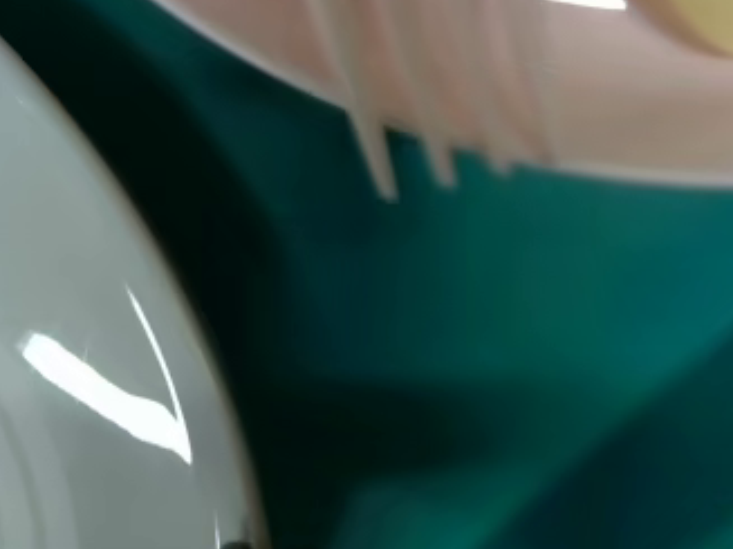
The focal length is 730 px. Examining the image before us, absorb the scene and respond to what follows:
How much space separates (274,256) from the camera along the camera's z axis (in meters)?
0.101

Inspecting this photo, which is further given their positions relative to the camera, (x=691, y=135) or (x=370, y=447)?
(x=370, y=447)

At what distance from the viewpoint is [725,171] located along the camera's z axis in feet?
0.257

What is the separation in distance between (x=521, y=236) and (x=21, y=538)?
86 millimetres

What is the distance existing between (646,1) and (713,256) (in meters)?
0.034

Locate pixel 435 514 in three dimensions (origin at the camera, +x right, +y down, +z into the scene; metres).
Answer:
(0.010, 0.037, 0.111)

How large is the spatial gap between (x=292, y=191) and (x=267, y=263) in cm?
1.1

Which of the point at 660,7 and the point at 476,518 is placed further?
the point at 476,518

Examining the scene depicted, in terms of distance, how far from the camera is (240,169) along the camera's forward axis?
9.8 cm

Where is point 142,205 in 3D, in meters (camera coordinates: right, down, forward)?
(-0.031, -0.010, 0.099)

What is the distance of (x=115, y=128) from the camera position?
97 mm

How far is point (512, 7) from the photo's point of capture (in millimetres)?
82

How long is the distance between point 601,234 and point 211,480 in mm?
62

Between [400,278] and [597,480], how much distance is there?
0.129ft

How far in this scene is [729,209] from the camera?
96mm

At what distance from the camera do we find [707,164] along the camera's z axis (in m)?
0.079

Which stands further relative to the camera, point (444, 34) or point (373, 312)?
point (373, 312)

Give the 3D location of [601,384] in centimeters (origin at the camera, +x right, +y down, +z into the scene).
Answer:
(3.2, 1.5, 10.4)

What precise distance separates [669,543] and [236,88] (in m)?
0.081

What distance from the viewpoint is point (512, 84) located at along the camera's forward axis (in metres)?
0.083

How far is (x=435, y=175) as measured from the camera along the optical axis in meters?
0.097
